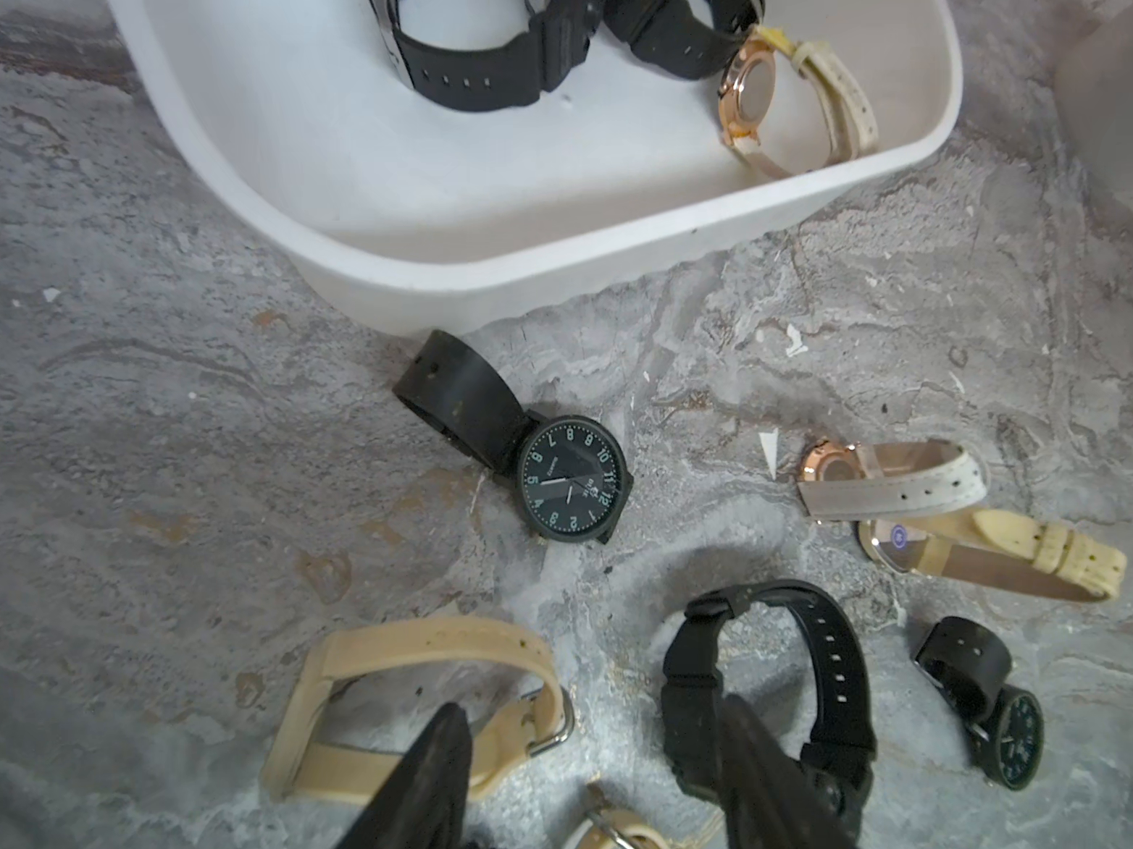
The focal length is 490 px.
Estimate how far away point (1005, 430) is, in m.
0.252
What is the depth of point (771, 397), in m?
0.205
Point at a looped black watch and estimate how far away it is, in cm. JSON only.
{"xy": [671, 40], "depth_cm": 18.3}
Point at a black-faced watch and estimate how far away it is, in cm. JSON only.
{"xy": [965, 659], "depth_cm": 19.1}
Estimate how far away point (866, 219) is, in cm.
23.8
